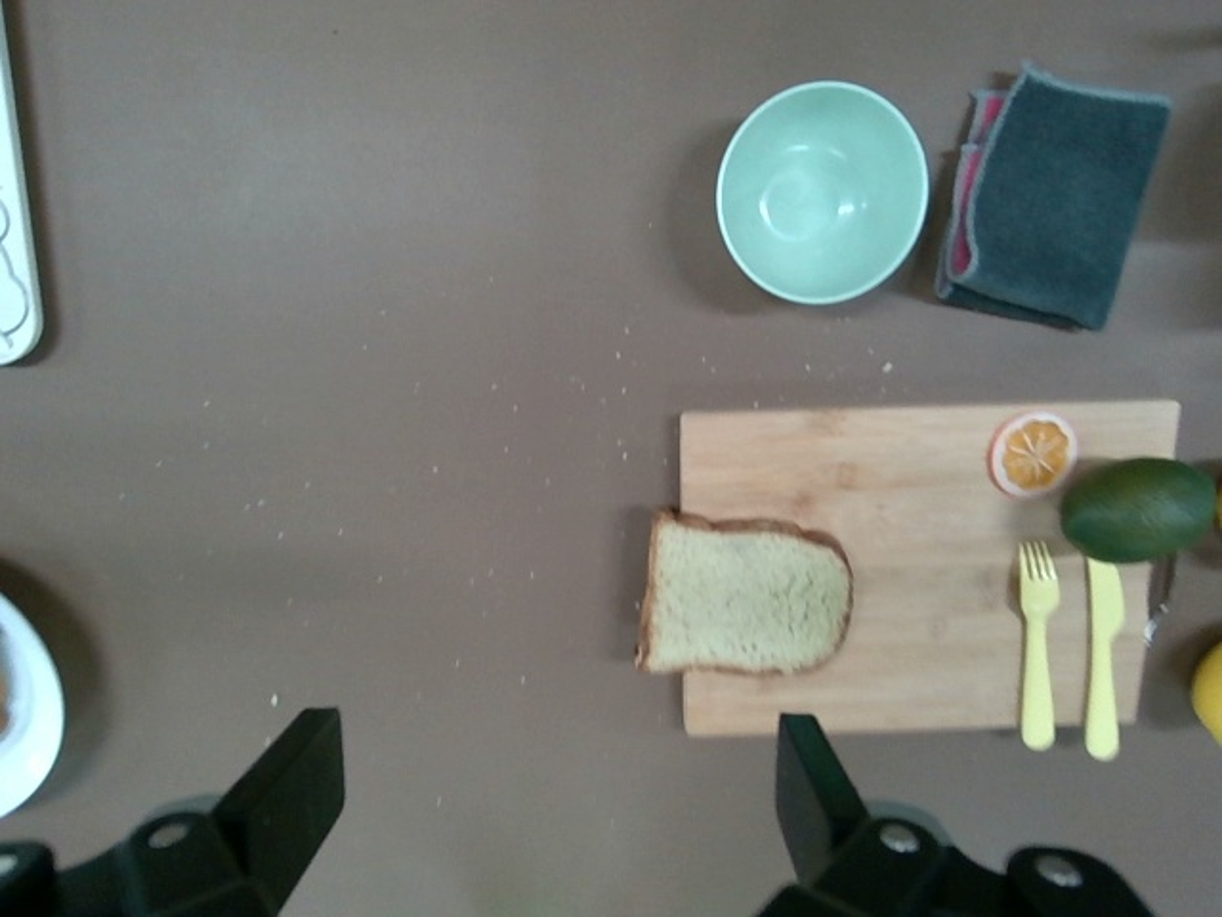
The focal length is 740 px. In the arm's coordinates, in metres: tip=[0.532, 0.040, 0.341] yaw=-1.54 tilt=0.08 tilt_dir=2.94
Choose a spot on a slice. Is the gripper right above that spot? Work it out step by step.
Slice: pixel (745, 593)
Going straight down, the gripper lands at: (604, 448)
Offset right in the image ≈ 0.094 m
Offset up in the image ≈ -0.095 m
Image right, in the arm's axes = (cos(yaw), sin(yaw)) = (cos(-1.54), sin(-1.54)) = (0.031, -1.000)
Image up, in the arm's axes = (-sin(yaw), cos(yaw)) = (1.000, 0.031)
Move = offset right × image right + offset up × image up = 0.094 × (0.031, -1.000) + (-0.095) × (1.000, 0.031) = (-0.092, -0.097) m
New position = tip + move = (0.532, 0.040) + (-0.092, -0.097) = (0.440, -0.057) m
Length of the move = √((-0.092)² + (-0.097)²) = 0.134 m
Lined up (within 0.02 m)? 0.134 ≥ 0.02, so no
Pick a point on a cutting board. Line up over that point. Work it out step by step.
Cutting board: pixel (892, 478)
Going straight down, the gripper lands at: (604, 448)
Offset right in the image ≈ 0.194 m
Offset up in the image ≈ -0.020 m
Image right, in the arm's axes = (cos(yaw), sin(yaw)) = (cos(-1.54), sin(-1.54)) = (0.031, -1.000)
Image up, in the arm's axes = (-sin(yaw), cos(yaw)) = (1.000, 0.031)
Move = offset right × image right + offset up × image up = 0.194 × (0.031, -1.000) + (-0.020) × (1.000, 0.031) = (-0.014, -0.195) m
New position = tip + move = (0.532, 0.040) + (-0.014, -0.195) = (0.518, -0.155) m
Length of the move = √((-0.014)² + (-0.195)²) = 0.196 m
Lined up to begin with (within 0.02 m)? 0.196 ≥ 0.02, so no
